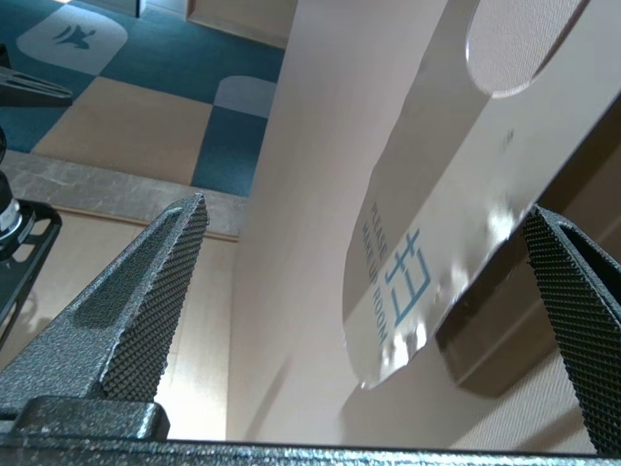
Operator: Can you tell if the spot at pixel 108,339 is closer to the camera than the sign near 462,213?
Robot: Yes.
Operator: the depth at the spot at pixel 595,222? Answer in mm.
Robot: 119 mm.
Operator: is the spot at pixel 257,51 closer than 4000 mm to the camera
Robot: Yes.
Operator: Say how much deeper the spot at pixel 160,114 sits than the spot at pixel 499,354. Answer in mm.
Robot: 1665 mm.
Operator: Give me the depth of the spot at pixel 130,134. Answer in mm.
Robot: 1664 mm.
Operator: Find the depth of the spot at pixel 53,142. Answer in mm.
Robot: 1520 mm.
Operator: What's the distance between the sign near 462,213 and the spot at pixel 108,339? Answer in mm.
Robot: 86 mm.
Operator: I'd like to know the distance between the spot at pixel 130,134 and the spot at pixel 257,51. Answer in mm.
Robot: 1246 mm.
